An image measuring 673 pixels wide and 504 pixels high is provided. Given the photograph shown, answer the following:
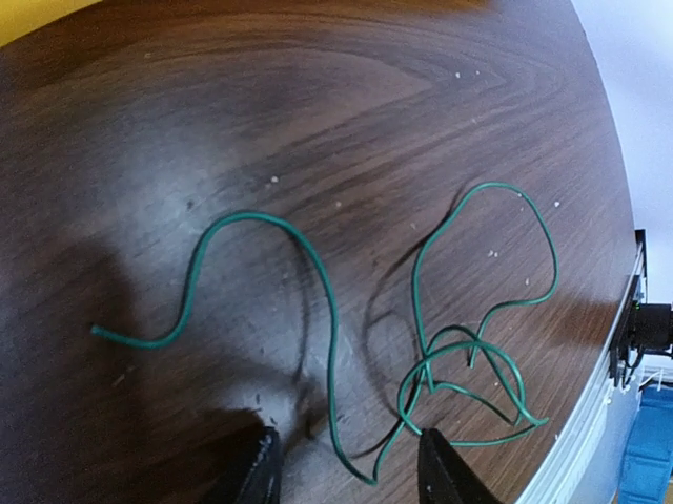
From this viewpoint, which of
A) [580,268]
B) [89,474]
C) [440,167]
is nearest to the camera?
[89,474]

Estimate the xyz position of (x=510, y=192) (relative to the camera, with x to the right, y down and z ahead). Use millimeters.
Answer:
(90, -38, 176)

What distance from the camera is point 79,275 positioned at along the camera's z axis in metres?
0.068

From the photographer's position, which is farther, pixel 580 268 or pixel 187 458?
pixel 580 268

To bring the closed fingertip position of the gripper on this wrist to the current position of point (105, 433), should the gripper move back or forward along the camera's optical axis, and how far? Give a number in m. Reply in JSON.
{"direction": "back", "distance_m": 0.025}

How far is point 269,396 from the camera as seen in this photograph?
96 mm

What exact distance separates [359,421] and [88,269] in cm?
9.6

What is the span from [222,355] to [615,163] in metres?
0.518

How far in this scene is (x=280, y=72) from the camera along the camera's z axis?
3.91 inches

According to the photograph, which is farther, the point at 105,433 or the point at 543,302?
the point at 543,302

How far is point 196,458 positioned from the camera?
82 millimetres

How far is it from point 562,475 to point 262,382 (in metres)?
0.317

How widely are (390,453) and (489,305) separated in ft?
0.273

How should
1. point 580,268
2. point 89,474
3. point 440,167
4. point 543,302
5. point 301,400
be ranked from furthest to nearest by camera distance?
point 580,268, point 543,302, point 440,167, point 301,400, point 89,474

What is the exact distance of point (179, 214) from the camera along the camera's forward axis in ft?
0.272

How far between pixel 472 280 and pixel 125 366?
13.8 centimetres

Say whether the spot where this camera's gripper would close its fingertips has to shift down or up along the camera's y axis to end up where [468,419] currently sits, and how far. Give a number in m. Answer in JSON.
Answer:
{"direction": "down", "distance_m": 0.022}

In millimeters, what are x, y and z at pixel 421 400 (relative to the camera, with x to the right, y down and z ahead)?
(30, 55, 132)

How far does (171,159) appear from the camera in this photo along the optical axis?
0.267 ft

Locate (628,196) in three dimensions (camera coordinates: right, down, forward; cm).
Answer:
(43.5, -10.2, 41.8)

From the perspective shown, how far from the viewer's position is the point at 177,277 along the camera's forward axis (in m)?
0.082

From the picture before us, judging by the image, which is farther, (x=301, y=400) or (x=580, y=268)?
(x=580, y=268)

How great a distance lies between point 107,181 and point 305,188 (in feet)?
0.186

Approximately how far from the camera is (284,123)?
0.329 feet

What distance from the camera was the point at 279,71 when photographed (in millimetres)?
99

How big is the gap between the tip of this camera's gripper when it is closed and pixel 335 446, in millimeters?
16

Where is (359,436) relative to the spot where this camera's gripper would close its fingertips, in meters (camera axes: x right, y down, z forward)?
(0.004, 0.008, 0.021)
